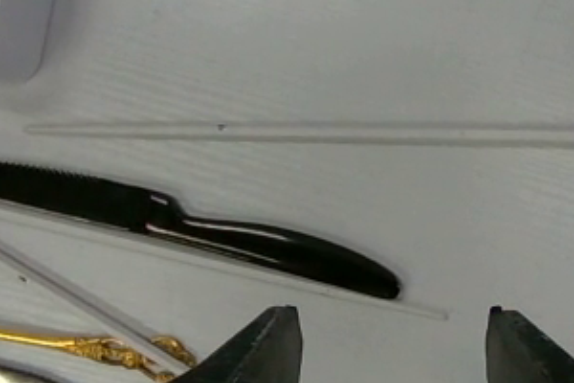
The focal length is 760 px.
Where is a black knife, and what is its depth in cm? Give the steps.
Position in the image: (150, 223)
Opposite edges: (153, 239), (164, 194)
Size in the image = √((164 - 153)² + (239 - 194)²) = 46 px
Actual size ≈ 1.9 cm
Distance from the camera = focal length × actual size / size in the image = 760 × 1.9 / 46 = 31.4 cm
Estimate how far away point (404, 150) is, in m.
0.304
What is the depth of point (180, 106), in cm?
30.9
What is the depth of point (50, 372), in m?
0.327
